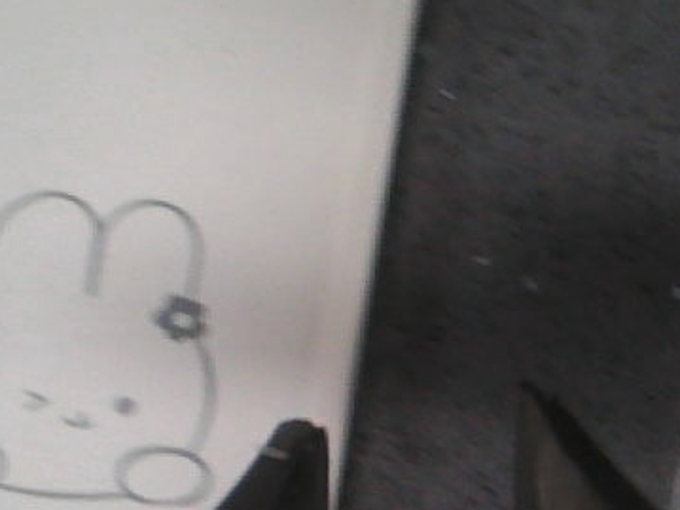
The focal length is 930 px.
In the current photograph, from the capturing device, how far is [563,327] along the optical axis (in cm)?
23.1

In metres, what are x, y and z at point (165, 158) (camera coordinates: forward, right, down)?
(0.220, -0.040, -0.023)

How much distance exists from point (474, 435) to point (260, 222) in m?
0.074

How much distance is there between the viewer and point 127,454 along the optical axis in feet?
0.731

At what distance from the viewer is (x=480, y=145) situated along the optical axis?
0.228 meters

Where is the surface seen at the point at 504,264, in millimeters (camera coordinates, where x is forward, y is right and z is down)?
(230, 41, 2)

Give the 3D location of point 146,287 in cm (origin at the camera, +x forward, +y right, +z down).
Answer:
(22.1, -4.5, 0.7)

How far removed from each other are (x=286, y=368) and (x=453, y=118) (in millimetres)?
73

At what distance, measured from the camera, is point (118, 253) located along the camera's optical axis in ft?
0.724

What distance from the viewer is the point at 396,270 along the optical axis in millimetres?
227

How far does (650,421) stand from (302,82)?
0.122m

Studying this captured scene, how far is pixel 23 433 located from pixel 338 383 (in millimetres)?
72

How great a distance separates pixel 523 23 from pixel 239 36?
0.229 feet

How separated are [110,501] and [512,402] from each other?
9.8cm

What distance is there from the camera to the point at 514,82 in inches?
8.97

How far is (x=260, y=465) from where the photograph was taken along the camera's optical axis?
0.099m

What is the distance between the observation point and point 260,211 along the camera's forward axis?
223 mm

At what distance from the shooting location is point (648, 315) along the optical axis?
233 mm
